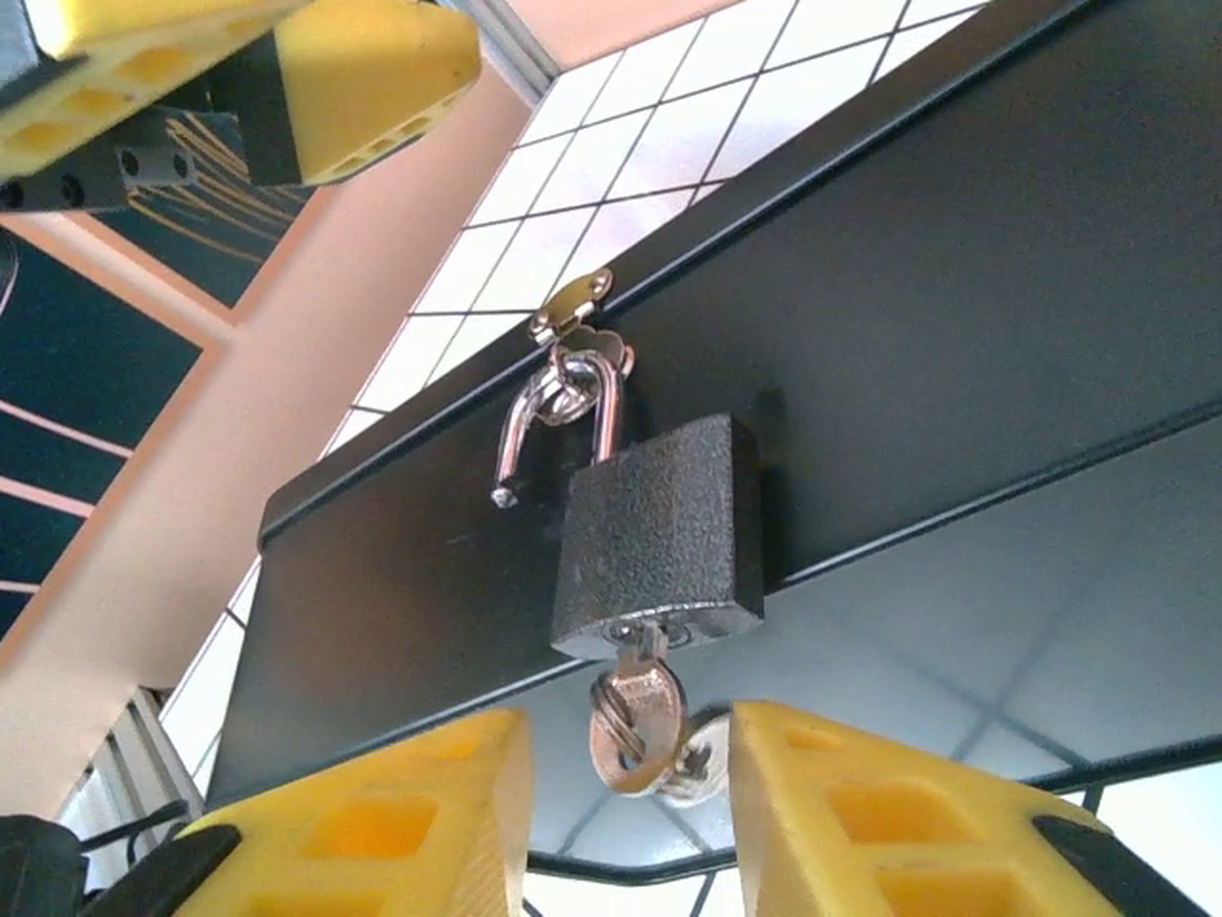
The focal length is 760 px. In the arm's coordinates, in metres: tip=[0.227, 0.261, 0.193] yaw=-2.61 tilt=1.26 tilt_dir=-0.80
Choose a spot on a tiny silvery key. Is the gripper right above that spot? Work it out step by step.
Tiny silvery key: pixel (640, 713)
Going straight down, the gripper lands at: (644, 753)
Error right in the picture ≈ 0.001 m
Error up in the picture ≈ 0.005 m
Picture right, in the arm's axes = (cos(yaw), sin(yaw)) = (cos(-2.61), sin(-2.61)) = (-0.862, -0.507)
Picture up, in the arm's axes = (-sin(yaw), cos(yaw)) = (0.507, -0.862)
Move = error right × picture right + error up × picture up = 0.001 × (-0.862, -0.507) + 0.005 × (0.507, -0.862) = (0.002, -0.005) m
Goal = tip + move = (0.227, 0.261) + (0.002, -0.005) = (0.229, 0.256) m
Length of the move = √(0.002² + (-0.005)²) = 0.005 m
Lined up (within 0.02 m)? 0.005 < 0.02, so yes
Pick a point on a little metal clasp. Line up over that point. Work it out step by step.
Little metal clasp: pixel (573, 363)
Going straight down, the gripper lands at: (644, 753)
Error right in the picture ≈ -0.007 m
Error up in the picture ≈ 0.073 m
Picture right, in the arm's axes = (cos(yaw), sin(yaw)) = (cos(-2.61), sin(-2.61)) = (-0.862, -0.507)
Picture up, in the arm's axes = (-sin(yaw), cos(yaw)) = (0.507, -0.862)
Move = error right × picture right + error up × picture up = -0.007 × (-0.862, -0.507) + 0.073 × (0.507, -0.862) = (0.043, -0.059) m
Goal = tip + move = (0.227, 0.261) + (0.043, -0.059) = (0.270, 0.202) m
Length of the move = √(0.043² + (-0.059)²) = 0.073 m
Lined up before moving (within 0.02 m)? 0.073 ≥ 0.02, so no
